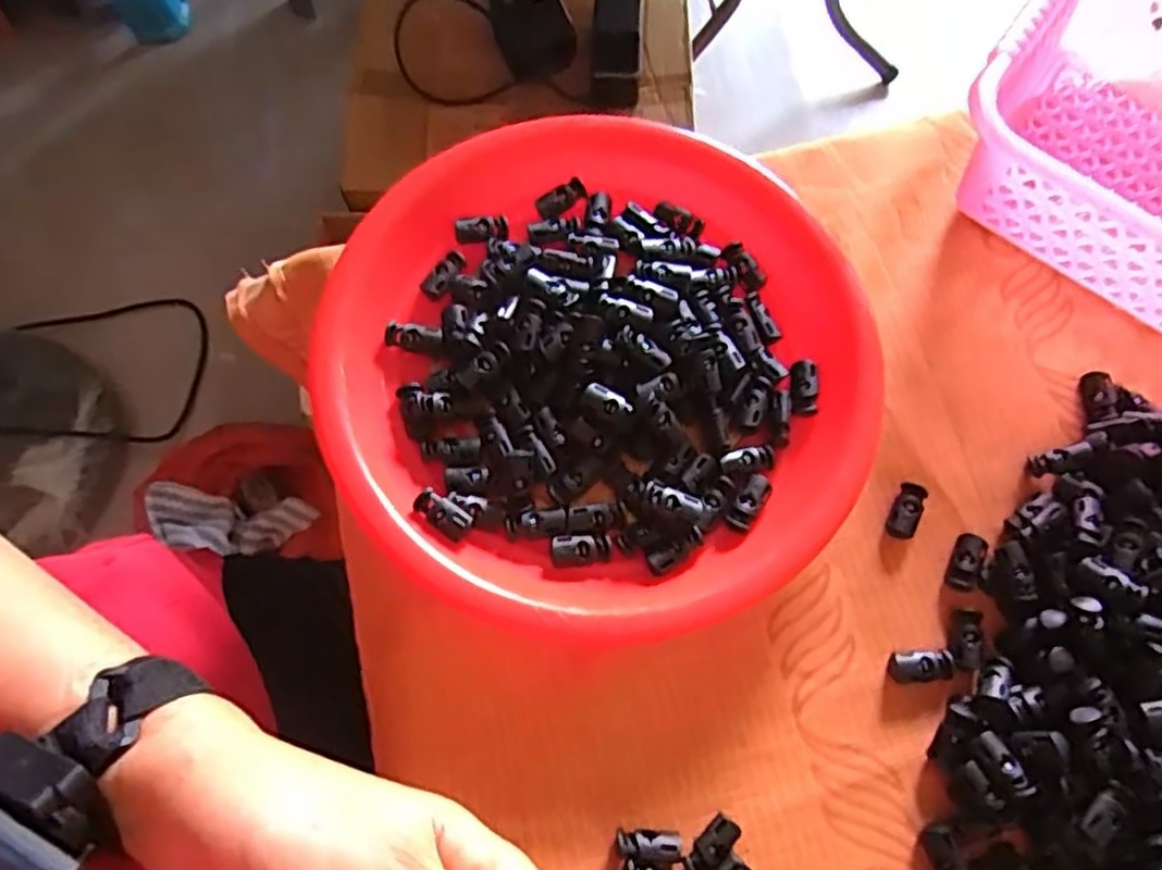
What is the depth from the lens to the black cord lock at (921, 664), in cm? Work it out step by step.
Opposite edges: (886, 668), (956, 664)
Real size parallel to the image plane ≈ 3.2 cm
Size in pixels = √((956 - 886)² + (668 - 664)²) = 70 px
Focal length ≈ 750 px
Depth = focal length · real size / size in pixels = 750 · 3.2 / 70 = 34.3 cm
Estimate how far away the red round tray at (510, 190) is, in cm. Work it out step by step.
Opposite edges: (306, 377), (882, 377)
Real size parallel to the image plane ≈ 28.2 cm
Size in pixels = 882 - 306 = 576 px
Depth = focal length · real size / size in pixels = 750 · 28.2 / 576 = 36.7 cm
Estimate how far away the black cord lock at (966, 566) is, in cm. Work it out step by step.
Opposite edges: (974, 534), (960, 592)
Real size parallel to the image plane ≈ 2.9 cm
Size in pixels = √((974 - 960)² + (592 - 534)²) = 60 px
Depth = focal length · real size / size in pixels = 750 · 2.9 / 60 = 36.2 cm
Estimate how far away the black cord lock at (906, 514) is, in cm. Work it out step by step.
Opposite edges: (916, 483), (896, 538)
Real size parallel to the image plane ≈ 2.9 cm
Size in pixels = √((916 - 896)² + (538 - 483)²) = 59 px
Depth = focal length · real size / size in pixels = 750 · 2.9 / 59 = 36.9 cm
